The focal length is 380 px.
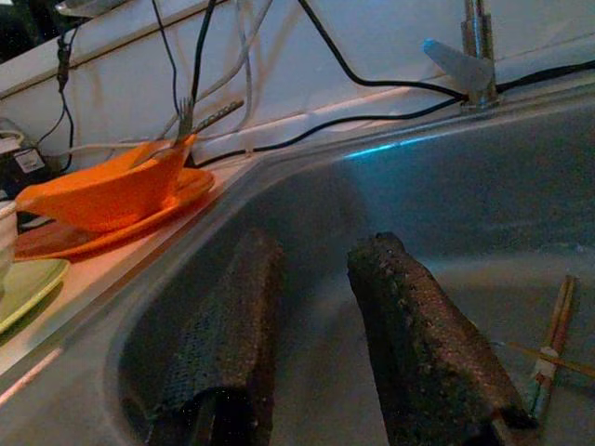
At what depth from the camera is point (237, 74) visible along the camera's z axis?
476 mm

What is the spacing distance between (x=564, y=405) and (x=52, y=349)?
33.8 cm

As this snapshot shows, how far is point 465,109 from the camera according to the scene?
386 millimetres

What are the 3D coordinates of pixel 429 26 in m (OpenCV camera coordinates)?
(0.142, -0.207, 0.393)

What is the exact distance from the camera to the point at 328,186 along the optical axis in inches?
15.70

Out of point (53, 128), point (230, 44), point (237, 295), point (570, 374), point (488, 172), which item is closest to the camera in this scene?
point (237, 295)

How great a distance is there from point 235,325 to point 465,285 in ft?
1.233

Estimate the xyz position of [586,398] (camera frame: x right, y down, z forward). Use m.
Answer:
(0.211, 0.129, 0.267)

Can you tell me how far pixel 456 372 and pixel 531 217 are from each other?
1.211ft

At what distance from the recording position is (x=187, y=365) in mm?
60

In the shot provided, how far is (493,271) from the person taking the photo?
381 mm

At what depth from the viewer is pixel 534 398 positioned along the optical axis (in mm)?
276

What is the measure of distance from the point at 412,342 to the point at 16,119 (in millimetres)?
798

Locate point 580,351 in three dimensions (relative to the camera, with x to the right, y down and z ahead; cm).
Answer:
(23.0, 10.7, 29.7)

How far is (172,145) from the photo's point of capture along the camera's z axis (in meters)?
0.377

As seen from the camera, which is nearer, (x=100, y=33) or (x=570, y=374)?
(x=570, y=374)

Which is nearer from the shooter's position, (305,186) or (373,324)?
(373,324)

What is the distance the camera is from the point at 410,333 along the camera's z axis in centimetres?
6.5

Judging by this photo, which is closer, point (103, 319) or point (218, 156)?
point (103, 319)

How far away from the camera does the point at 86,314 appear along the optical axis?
22.3cm

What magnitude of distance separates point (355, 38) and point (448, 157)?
174 millimetres

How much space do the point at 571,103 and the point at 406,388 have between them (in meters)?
0.365

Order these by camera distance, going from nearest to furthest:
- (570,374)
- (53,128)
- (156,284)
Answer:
(156,284) → (570,374) → (53,128)
